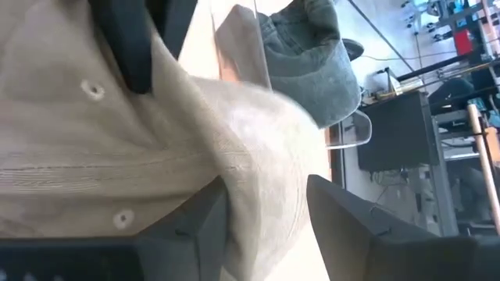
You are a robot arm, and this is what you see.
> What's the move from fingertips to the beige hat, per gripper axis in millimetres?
Left 65 millimeters; up 17 millimeters; back 4 millimeters
